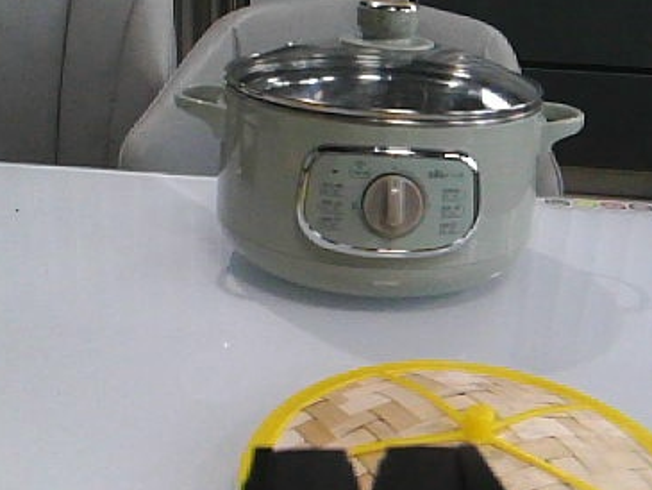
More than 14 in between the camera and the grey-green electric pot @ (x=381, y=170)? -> yep
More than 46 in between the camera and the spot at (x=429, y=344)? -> nope
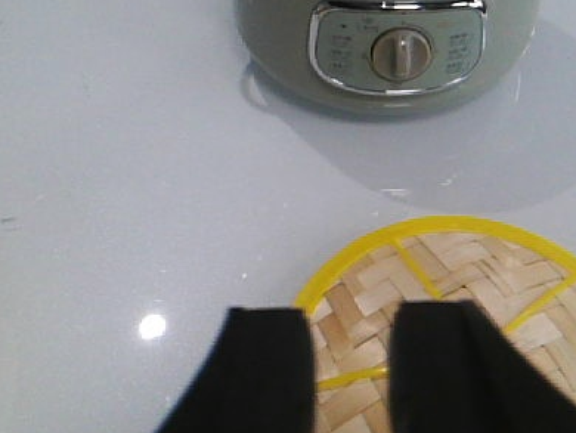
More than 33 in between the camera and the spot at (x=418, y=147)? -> nope
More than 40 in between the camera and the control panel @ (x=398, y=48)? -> nope
